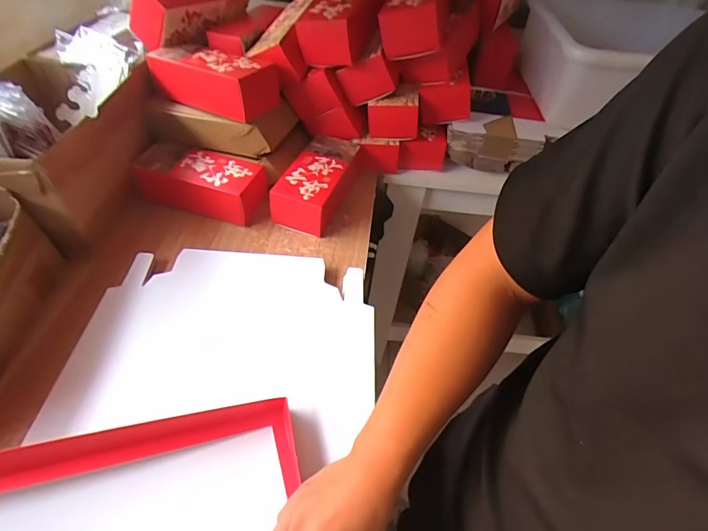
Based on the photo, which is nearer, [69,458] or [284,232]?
[69,458]

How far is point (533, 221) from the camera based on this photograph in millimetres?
276

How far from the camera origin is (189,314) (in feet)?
1.862

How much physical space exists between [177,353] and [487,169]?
658 millimetres

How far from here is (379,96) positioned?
70.0cm

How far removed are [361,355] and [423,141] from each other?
1.407ft

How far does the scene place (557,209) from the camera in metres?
0.260

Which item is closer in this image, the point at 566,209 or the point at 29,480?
the point at 566,209

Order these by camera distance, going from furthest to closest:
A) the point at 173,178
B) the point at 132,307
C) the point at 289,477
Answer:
the point at 173,178
the point at 132,307
the point at 289,477

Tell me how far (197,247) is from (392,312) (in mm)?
757

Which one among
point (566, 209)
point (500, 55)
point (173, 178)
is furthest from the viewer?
point (500, 55)

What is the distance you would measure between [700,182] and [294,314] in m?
0.478

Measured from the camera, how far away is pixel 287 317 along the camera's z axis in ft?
1.894

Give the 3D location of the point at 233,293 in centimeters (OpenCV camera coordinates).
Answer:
(-17.6, 4.1, 58.6)

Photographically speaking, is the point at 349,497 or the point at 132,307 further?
the point at 132,307

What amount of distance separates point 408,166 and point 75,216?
22.38 inches

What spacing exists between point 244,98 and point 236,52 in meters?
0.130

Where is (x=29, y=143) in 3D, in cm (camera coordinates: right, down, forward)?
(-36.2, -13.7, 44.6)

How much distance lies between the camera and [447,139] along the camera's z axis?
2.513 feet

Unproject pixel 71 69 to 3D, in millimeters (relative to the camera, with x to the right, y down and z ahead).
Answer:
(-428, -296, 605)

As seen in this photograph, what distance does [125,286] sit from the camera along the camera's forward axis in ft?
1.770

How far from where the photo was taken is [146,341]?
1.765 ft

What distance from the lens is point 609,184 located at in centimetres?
22.8
